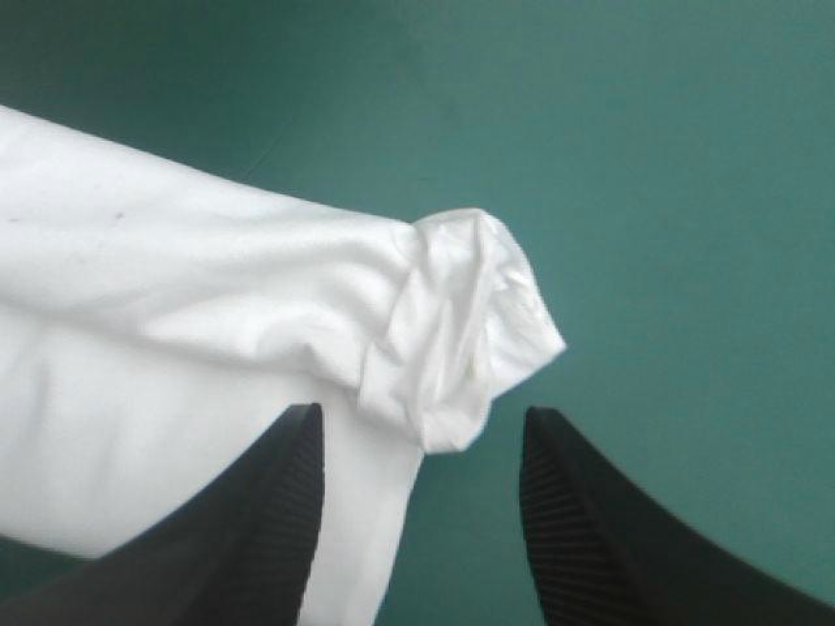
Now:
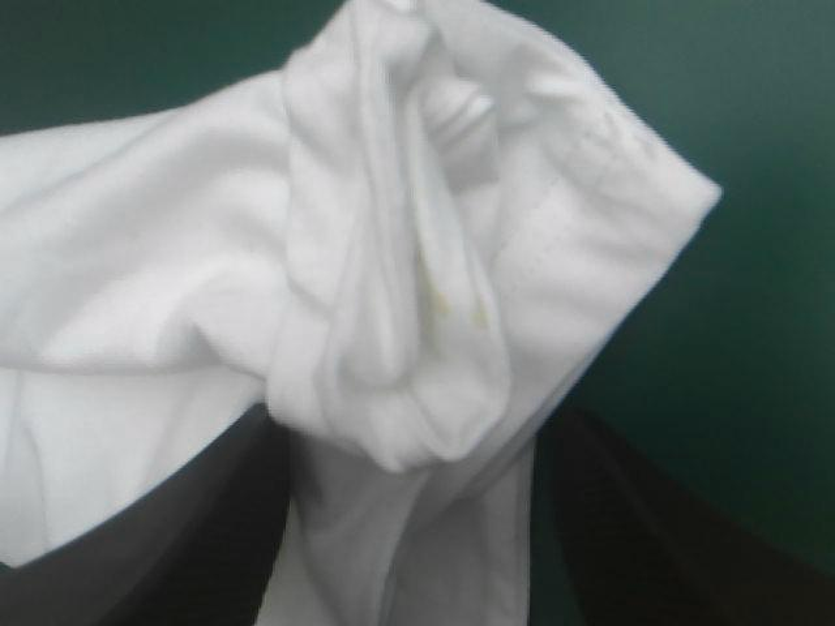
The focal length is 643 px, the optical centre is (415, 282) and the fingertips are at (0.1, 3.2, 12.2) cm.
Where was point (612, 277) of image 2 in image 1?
[508, 371]
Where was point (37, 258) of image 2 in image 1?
[188, 268]
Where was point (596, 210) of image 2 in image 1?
[510, 337]
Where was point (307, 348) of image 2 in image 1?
[385, 378]
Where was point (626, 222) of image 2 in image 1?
[524, 348]
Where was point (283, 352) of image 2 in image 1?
[370, 376]
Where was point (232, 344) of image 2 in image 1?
[334, 363]
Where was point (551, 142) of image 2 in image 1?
[500, 299]
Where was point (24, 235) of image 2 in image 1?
[185, 250]
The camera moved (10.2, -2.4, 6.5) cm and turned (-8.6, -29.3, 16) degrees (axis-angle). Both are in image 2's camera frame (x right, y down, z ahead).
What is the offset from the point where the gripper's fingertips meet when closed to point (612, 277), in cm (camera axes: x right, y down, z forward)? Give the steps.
In image 1: (508, 371)
Lens distortion: small
Without the rotation = (508, 371) rotated by (8.6, 29.3, -16) degrees = (916, 192)
Shift in x = 916 - 612 = 304 px
Pixels from centre = 916 - 415 = 501 px
Depth = (focal length * move right - pixels from centre * move ahead) / shift = (643 * 10.2 - 501 * 6.5) / 304 = (6558.6 - 3256.5) / 304 = 3302.1 / 304 = 10.9 cm
Right of the camera = (x - centre x) * depth / focal length = (612 - 415) * 10.9 / 643 = 3.3 cm
Down from the camera = (y - centre y) * depth / focal length = (277 - 282) * 10.9 / 643 = -0.1 cm
Offset = (right, down, depth) - fingertips = (3.3, -0.1, 10.9) - (0.1, 3.2, 12.2) = (3.2, -3.3, -1.3) cm
Is that point where the fingertips would close? no
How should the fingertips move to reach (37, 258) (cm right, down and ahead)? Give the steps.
In image 1: (188, 268)
Lens distortion: small
Without the rotation = (188, 268) rotated by (8.6, 29.3, -16) degrees = (514, 188)
Shift in x = 514 - 37 = 477 px
Pixels from centre = 514 - 415 = 99 px
Depth = (focal length * move right - pixels from centre * move ahead) / shift = (643 * 10.2 - 99 * 6.5) / 477 = (6558.6 - 643.5) / 477 = 5915.1 / 477 = 12.4 cm
Right of the camera = (x - centre x) * depth / focal length = (37 - 415) * 12.4 / 643 = -7.3 cm
Down from the camera = (y - centre y) * depth / focal length = (258 - 282) * 12.4 / 643 = -0.5 cm
Offset = (right, down, depth) - fingertips = (-7.3, -0.5, 12.4) - (0.1, 3.2, 12.2) = (-7.4, -3.7, 0.2) cm
Is that point where the fingertips would close? no
